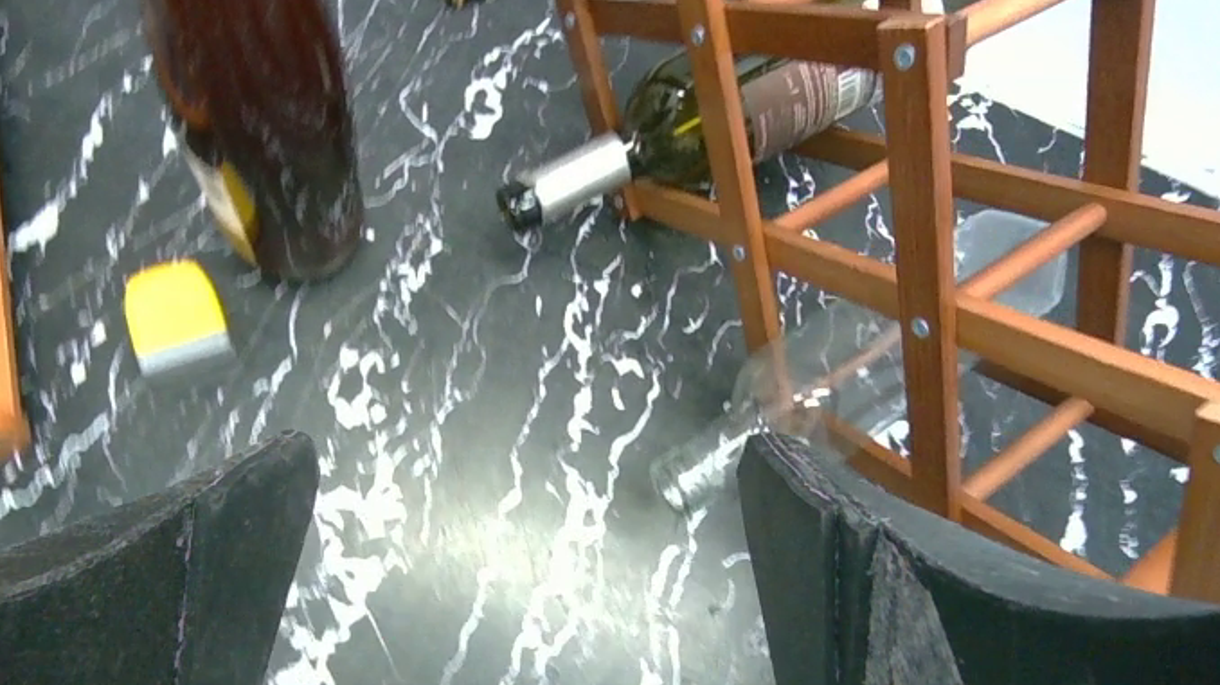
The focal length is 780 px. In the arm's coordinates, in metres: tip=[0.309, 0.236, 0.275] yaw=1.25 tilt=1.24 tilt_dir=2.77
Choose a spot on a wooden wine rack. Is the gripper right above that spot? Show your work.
Wooden wine rack: pixel (1201, 421)
Where the gripper would land: (466, 575)
Offset right in the image ≈ 0.203 m
Offset up in the image ≈ 0.024 m
Image right, in the arm's axes = (cos(yaw), sin(yaw)) = (cos(1.25), sin(1.25)) = (0.315, 0.949)
Image up, in the arm's axes = (-sin(yaw), cos(yaw)) = (-0.949, 0.315)
Move = offset right · image right + offset up · image up = 0.203 · (0.315, 0.949) + 0.024 · (-0.949, 0.315) = (0.041, 0.200) m
Goal = tip + move = (0.309, 0.236) + (0.041, 0.200) = (0.350, 0.436) m
Length of the move = √(0.041² + 0.200²) = 0.204 m
Lined up (within 0.02 m)? 0.204 ≥ 0.02, so no
